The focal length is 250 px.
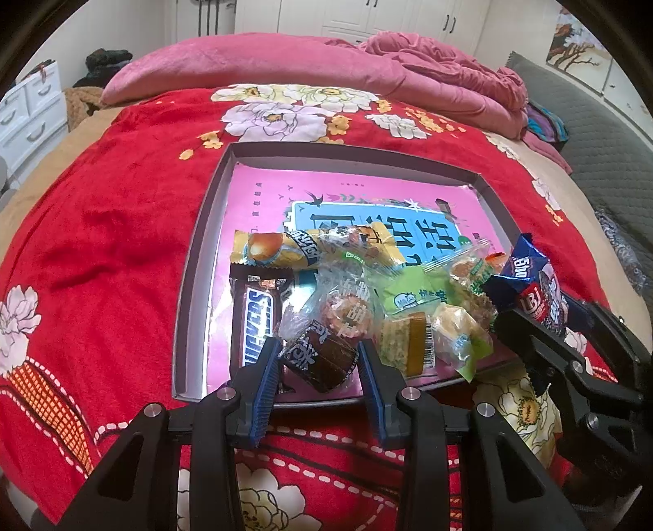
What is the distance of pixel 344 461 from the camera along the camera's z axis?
11.0 cm

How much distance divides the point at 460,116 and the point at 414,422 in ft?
2.639

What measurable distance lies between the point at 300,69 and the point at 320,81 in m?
0.054

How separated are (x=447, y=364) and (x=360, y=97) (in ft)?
1.522

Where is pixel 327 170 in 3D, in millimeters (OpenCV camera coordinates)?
(1, -99, 251)

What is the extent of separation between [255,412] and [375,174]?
25.3 centimetres

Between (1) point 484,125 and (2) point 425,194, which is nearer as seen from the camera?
(2) point 425,194

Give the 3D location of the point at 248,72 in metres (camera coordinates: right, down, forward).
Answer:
(-0.161, -0.412, 0.403)

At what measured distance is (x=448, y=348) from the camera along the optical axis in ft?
0.424

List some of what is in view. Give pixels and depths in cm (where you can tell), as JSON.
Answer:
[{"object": "small brown wrapped cake", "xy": [320, 360], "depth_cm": 10.1}, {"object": "shallow grey tray", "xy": [195, 262], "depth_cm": 14.6}, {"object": "pink duvet", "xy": [286, 60]}, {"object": "yellow packet", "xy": [281, 251], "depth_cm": 15.5}, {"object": "grey sofa", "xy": [606, 147]}, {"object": "red floral bed cover", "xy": [113, 212], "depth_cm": 16.5}]

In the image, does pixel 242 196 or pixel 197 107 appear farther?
pixel 197 107

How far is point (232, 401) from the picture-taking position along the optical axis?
0.070 meters

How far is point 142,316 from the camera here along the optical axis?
13.4 cm

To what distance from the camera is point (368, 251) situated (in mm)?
159

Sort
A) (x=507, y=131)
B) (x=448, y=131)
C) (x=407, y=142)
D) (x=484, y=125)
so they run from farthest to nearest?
(x=507, y=131) → (x=484, y=125) → (x=448, y=131) → (x=407, y=142)

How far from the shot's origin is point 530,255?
0.111 meters

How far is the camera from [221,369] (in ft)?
0.424

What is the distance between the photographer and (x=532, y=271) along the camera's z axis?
3.74 inches
